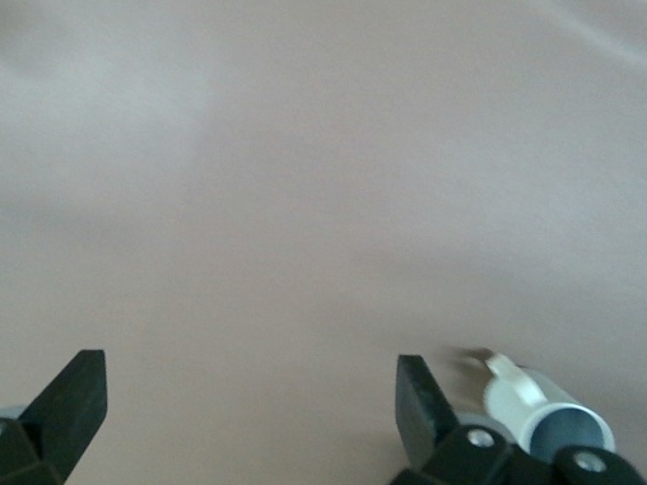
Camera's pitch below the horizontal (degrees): 81°
